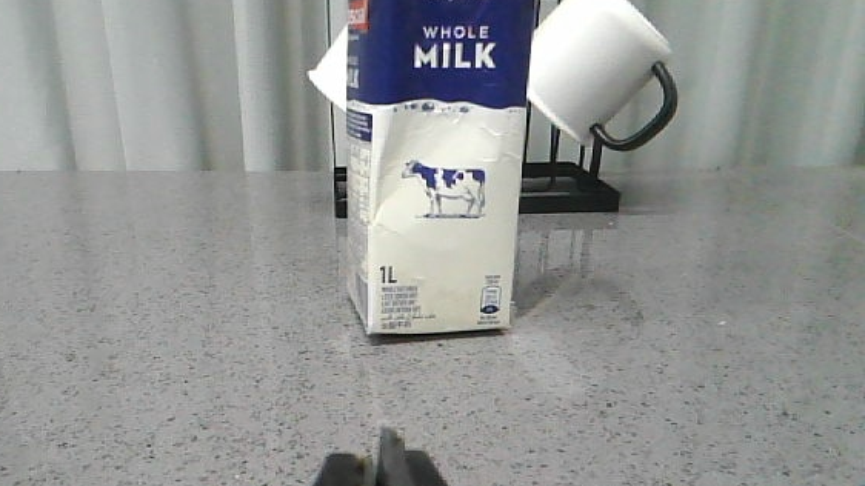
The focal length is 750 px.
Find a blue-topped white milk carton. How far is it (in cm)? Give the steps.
Location: (439, 60)
Endpoints: (348, 163), (521, 163)
Size in pixels = 521 − 348 = 173 px
Physical size ≈ 8.0 cm
Distance from the camera = focal length × physical size / size in pixels = 750 × 8.0 / 173 = 34.7 cm
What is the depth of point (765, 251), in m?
0.498
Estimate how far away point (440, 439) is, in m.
0.289
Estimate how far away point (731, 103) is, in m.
0.747
